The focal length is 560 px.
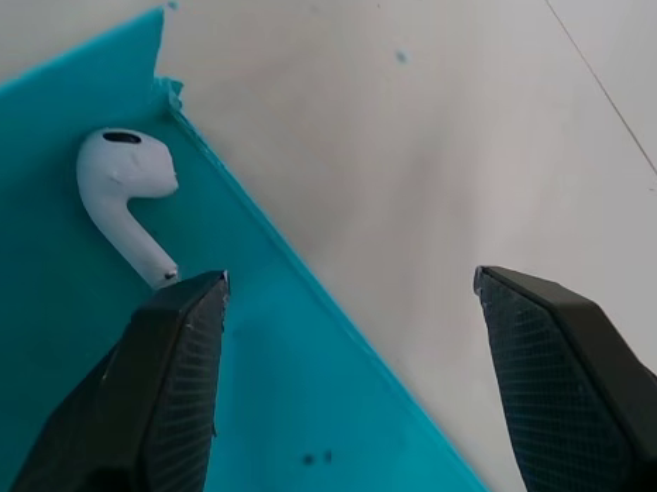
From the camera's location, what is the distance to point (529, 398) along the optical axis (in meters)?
0.078

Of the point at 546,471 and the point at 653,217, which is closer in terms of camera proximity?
the point at 546,471

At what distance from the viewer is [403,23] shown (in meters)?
0.179

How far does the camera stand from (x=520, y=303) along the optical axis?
0.083 m

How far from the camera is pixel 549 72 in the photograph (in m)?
0.192

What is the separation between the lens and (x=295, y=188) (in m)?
0.145

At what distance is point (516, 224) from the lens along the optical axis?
0.167 metres

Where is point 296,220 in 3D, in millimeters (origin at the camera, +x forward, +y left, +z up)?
(142, 8, 6)

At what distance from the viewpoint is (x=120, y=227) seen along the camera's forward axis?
0.111 meters

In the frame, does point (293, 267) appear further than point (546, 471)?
Yes

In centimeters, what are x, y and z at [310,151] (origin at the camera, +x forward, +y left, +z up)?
(15.2, 0.5, 2.6)

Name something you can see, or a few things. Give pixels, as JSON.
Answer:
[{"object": "blue tray", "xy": [11, 468]}]

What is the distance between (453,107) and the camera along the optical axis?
0.174m

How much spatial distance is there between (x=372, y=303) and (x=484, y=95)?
0.085 meters

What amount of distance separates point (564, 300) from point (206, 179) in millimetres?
88

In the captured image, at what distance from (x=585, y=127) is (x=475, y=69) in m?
0.044

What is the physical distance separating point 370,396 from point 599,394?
0.072 m

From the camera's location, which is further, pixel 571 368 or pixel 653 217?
pixel 653 217
